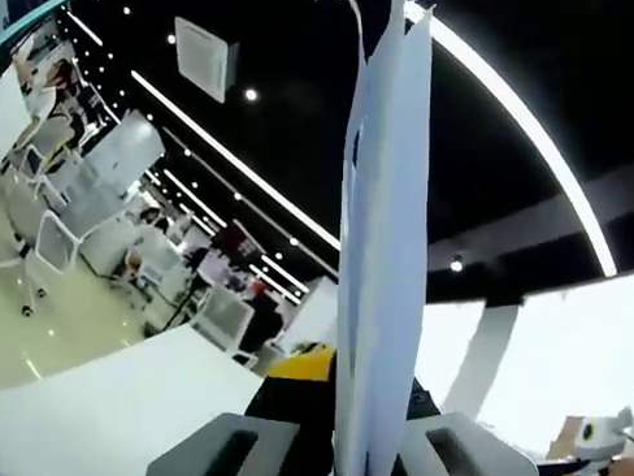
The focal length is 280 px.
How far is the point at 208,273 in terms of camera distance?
9.071 ft

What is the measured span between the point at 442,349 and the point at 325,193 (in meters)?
2.845

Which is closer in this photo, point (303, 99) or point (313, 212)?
point (303, 99)

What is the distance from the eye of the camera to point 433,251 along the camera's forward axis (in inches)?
135.50

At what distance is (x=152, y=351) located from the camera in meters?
0.399

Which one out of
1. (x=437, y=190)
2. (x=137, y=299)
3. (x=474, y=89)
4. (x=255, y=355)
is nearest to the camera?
(x=474, y=89)

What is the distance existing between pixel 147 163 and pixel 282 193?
276.8 cm

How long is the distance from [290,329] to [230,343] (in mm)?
3918

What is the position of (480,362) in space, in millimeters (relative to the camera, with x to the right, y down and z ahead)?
(1945, 1552, 2659)

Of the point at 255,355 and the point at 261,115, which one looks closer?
the point at 255,355

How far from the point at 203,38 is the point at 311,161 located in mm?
2081

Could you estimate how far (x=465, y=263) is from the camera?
318.8 centimetres

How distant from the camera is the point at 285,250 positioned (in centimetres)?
631.0

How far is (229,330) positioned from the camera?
196.6 cm

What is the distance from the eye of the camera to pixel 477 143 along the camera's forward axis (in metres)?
1.947

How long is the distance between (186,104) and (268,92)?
210.0cm

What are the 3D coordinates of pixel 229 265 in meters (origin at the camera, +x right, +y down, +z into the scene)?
(-1.001, 0.323, 3.006)

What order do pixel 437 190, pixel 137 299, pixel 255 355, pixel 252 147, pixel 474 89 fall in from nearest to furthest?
pixel 474 89
pixel 255 355
pixel 437 190
pixel 137 299
pixel 252 147

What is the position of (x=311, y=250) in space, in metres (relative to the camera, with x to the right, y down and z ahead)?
(-0.121, 0.257, 5.718)

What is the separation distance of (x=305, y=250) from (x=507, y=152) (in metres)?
4.557

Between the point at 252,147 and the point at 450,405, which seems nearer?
the point at 450,405

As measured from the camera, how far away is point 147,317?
299.4 centimetres

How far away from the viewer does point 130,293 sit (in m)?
3.170
